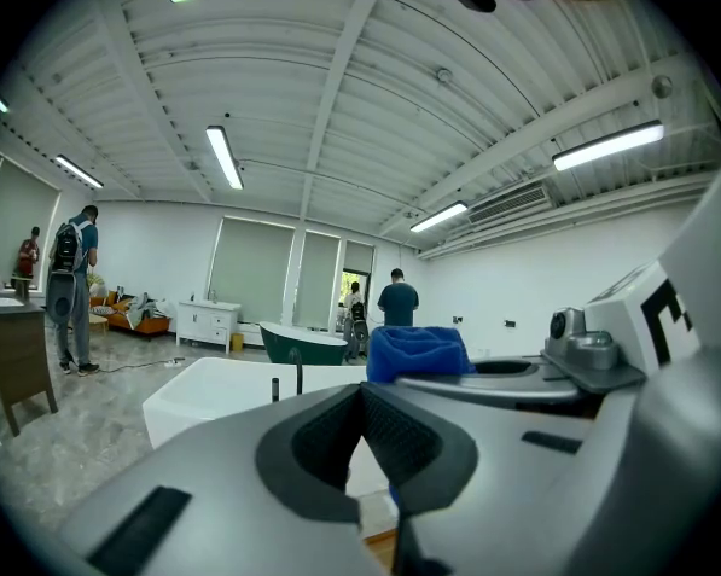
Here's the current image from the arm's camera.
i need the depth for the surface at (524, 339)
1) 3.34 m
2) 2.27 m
2
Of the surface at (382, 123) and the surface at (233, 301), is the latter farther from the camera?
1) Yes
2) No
1
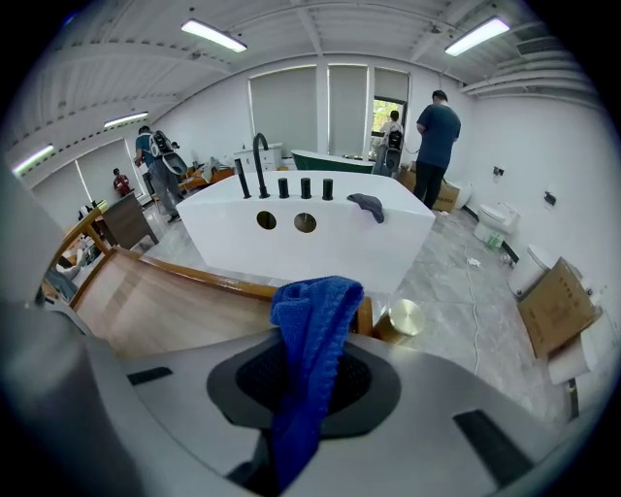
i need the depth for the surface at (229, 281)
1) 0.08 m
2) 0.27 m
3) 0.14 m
3
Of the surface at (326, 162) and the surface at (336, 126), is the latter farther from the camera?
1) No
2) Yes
2
